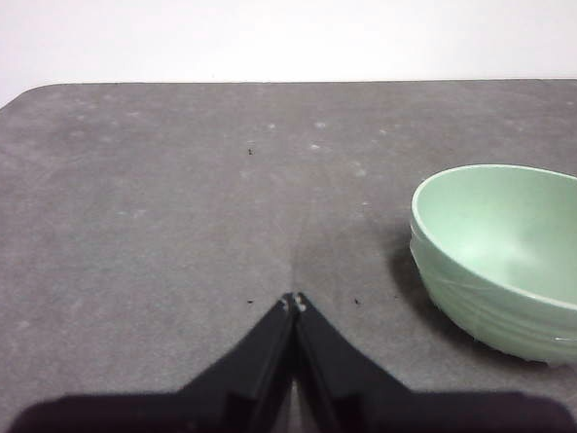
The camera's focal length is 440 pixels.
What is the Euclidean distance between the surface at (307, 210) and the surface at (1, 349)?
252 mm.
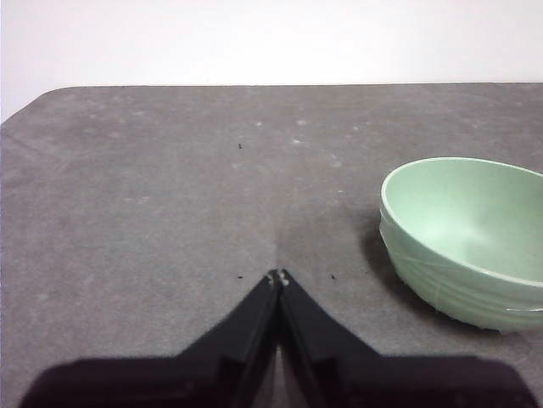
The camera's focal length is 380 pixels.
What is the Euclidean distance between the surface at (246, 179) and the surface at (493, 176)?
246 mm.
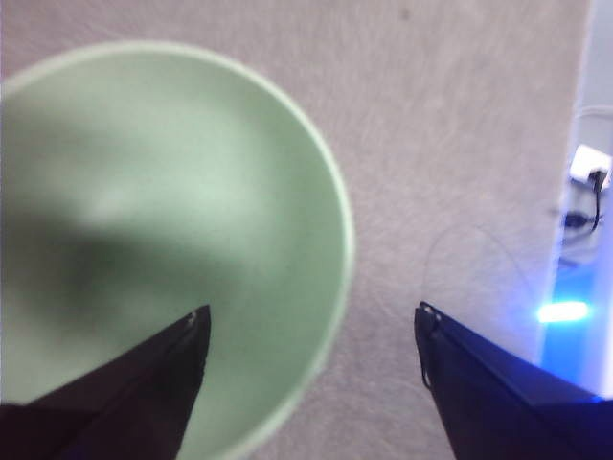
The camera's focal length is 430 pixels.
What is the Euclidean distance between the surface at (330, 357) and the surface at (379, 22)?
226 mm.
